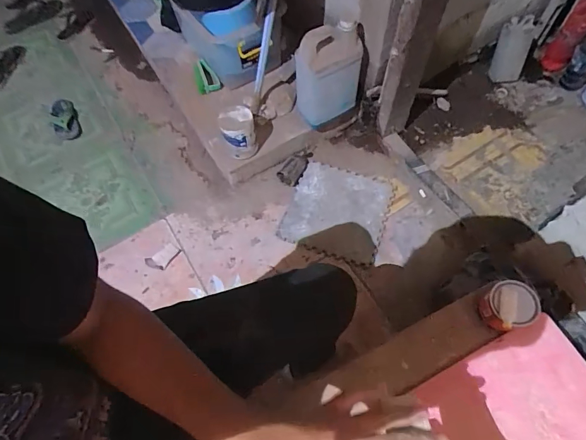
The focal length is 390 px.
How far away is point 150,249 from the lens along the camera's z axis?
1.20m

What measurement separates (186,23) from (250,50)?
29.0 centimetres

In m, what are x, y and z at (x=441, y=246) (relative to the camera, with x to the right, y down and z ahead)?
(0.448, 0.081, 1.193)

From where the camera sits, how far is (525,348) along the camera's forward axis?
2.139 ft

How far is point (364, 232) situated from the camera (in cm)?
119.6

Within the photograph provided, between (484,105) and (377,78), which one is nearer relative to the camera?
(377,78)

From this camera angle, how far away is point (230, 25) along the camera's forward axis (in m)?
1.13

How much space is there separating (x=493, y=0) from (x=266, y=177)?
2.916 feet

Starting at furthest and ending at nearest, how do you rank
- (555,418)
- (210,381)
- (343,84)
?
(343,84) → (555,418) → (210,381)

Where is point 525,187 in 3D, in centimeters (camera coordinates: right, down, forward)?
(73.3, -10.2, 124.1)

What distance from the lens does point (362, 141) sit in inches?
53.93

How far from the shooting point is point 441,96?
4.553 feet

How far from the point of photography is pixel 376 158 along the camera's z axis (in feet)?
4.34

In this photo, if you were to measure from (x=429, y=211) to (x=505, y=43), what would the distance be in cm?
66.9

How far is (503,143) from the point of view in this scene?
1.31 m

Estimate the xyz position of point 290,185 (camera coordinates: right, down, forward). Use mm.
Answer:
(-7, -111, 1277)

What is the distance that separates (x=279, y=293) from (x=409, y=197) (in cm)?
77.5

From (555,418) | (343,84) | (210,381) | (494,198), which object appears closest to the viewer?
(210,381)

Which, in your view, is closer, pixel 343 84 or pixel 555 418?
pixel 555 418

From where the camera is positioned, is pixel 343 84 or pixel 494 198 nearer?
pixel 343 84

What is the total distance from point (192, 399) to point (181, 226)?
899 mm

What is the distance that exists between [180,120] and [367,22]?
71.1cm

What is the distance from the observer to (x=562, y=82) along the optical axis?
4.733 ft
